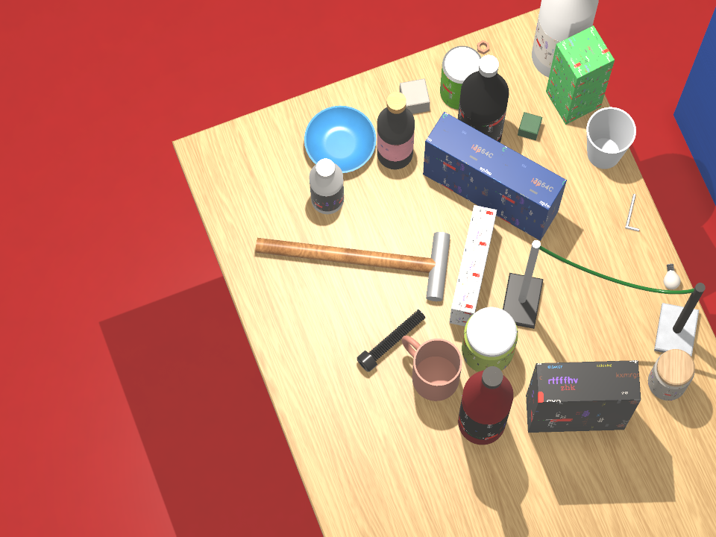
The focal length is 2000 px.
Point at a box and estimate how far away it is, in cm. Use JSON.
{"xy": [579, 74], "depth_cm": 313.8}
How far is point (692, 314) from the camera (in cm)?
321.8
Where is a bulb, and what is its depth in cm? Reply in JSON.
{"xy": [671, 278], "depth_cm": 322.3}
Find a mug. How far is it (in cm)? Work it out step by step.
Position in the image: (434, 367)
Opposite edges: (429, 340), (444, 399)
Span in pixels = √((444 − 429)² + (399 − 340)²) = 61 px
True span ≈ 10.0 cm
Depth = focal length × true span / span in pixels = 2000 × 10.0 / 61 = 327.9 cm
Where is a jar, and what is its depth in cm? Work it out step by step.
Position in the image: (489, 339)
Opposite edges: (463, 335), (515, 344)
Span in pixels = √((515 − 463)² + (344 − 335)²) = 53 px
True span ≈ 8.2 cm
Depth = focal length × true span / span in pixels = 2000 × 8.2 / 53 = 309.4 cm
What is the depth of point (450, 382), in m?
3.097
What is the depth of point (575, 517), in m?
3.139
